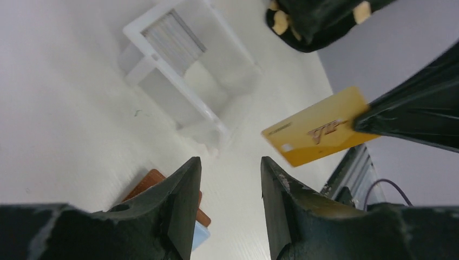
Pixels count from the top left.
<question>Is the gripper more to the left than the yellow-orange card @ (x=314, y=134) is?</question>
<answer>Yes</answer>
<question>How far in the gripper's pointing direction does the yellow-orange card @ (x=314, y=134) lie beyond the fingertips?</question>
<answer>4cm</answer>
